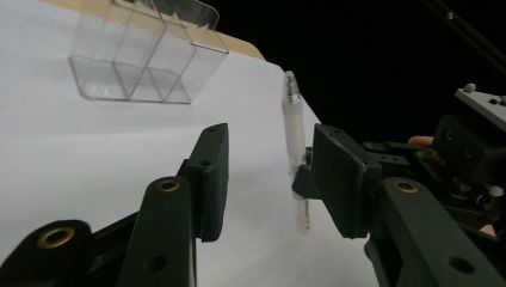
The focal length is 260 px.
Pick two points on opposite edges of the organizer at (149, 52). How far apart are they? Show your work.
Physical span ≈ 15.3 cm
Edge pixels: (71, 52), (228, 52)
Span in the image = 228 - 71 = 157 px
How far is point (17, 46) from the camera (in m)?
0.230
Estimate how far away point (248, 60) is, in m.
0.538
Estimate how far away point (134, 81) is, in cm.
25.2
